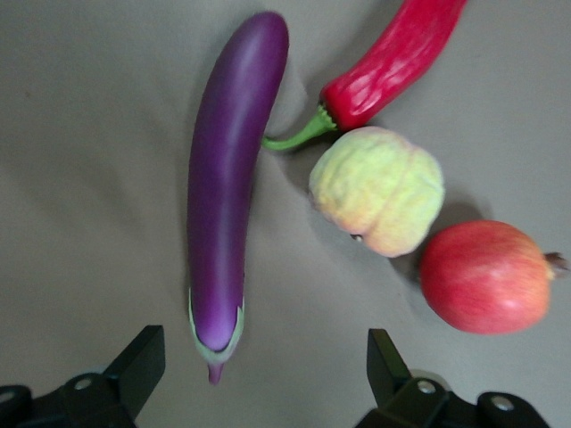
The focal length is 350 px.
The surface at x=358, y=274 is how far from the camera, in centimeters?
Around 26.6 centimeters.
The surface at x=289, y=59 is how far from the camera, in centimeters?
Around 21.7 centimeters.
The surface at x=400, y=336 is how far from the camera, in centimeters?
Around 28.7 centimeters.
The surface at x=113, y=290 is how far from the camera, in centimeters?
Around 24.9 centimeters.
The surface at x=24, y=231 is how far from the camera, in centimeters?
Around 23.1 centimeters.
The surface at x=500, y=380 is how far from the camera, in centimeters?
Around 31.1 centimeters.
